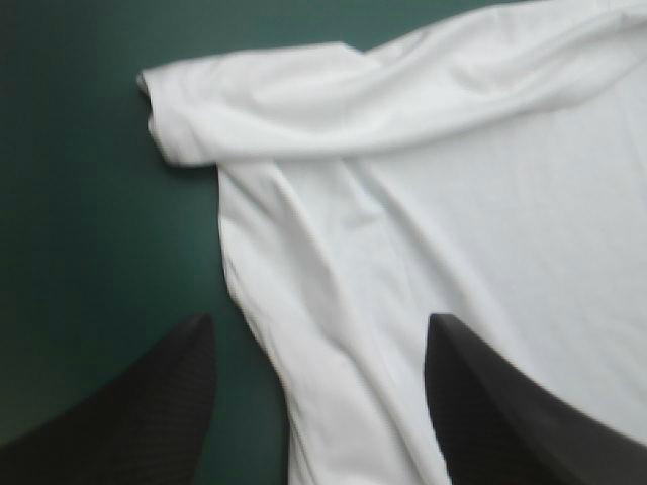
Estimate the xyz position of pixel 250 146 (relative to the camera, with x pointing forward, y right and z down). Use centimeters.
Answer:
(33.2, -4.6, -4.8)

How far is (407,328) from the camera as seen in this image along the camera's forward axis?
13.04 inches

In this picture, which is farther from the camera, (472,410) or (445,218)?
(445,218)

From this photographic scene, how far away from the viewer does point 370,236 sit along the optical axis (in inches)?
13.33

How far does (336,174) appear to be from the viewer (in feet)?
1.125

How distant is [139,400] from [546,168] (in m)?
0.361

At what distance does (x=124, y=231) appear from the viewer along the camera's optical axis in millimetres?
310

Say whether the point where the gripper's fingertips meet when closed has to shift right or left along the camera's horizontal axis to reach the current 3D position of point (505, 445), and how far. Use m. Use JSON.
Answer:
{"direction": "right", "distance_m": 0.026}

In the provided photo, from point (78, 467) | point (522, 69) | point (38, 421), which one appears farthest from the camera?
point (522, 69)

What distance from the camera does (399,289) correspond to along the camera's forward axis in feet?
1.100

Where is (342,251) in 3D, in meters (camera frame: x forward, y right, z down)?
(0.333, 0.015, 0.022)

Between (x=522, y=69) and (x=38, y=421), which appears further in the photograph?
(x=522, y=69)

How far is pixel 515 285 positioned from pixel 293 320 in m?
0.158

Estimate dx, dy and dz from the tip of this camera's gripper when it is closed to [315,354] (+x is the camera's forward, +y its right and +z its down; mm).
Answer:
(197, -4, 55)

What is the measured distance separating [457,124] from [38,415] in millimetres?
325

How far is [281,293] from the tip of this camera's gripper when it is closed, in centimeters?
20.3

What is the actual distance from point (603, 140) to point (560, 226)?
3.17 inches

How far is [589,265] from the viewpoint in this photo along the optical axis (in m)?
0.365

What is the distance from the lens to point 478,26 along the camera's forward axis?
38.8 centimetres

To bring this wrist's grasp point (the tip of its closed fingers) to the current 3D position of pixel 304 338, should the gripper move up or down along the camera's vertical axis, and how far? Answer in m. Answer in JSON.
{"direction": "down", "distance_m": 0.046}

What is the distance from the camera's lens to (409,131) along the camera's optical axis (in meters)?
0.359

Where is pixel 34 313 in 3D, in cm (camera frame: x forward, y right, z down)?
(29.1, -16.4, 5.6)

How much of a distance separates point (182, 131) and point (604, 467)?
0.978ft

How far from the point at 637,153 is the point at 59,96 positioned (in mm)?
418

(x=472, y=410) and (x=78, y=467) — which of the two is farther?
(x=472, y=410)

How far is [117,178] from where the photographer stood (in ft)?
1.036

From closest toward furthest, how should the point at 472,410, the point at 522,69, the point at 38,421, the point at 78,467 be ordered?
1. the point at 78,467
2. the point at 472,410
3. the point at 38,421
4. the point at 522,69
